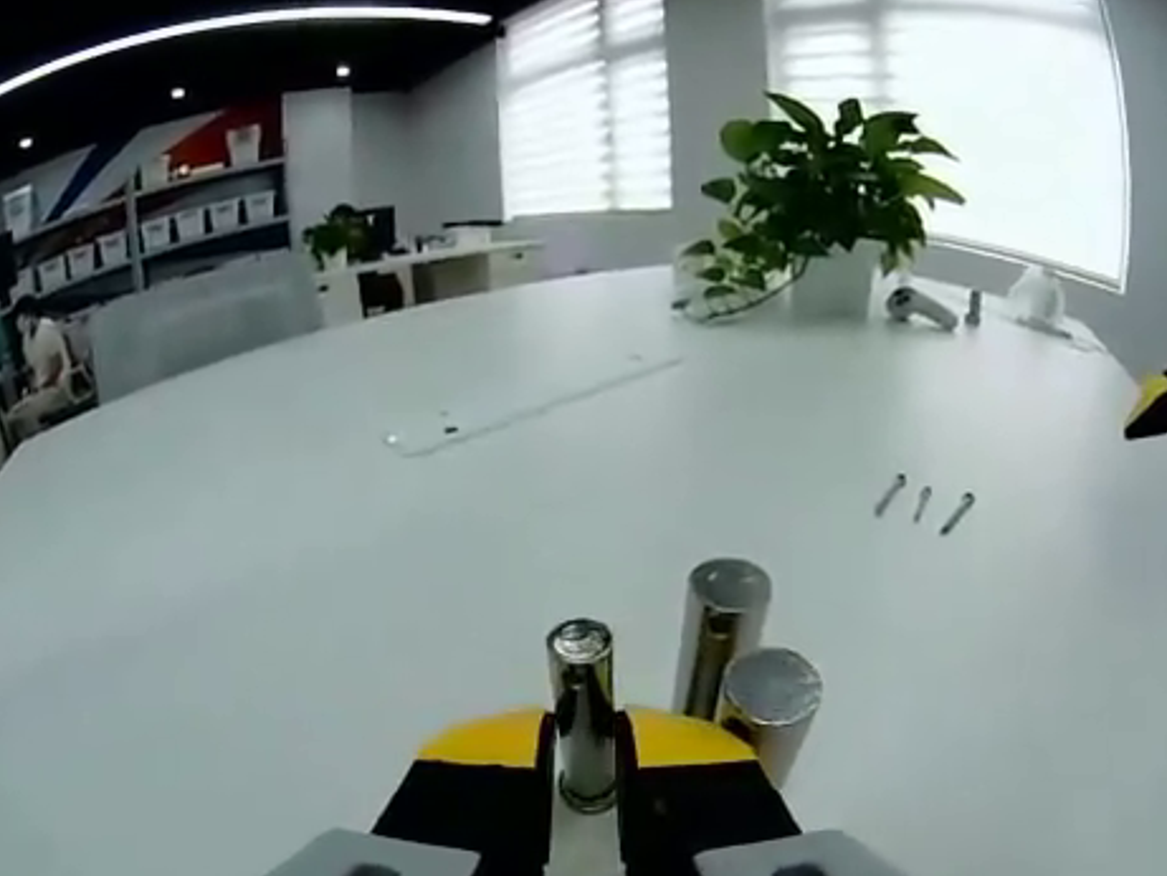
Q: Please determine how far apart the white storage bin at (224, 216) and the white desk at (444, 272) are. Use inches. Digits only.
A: 92.8
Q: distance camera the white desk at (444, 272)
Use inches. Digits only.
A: 131.8
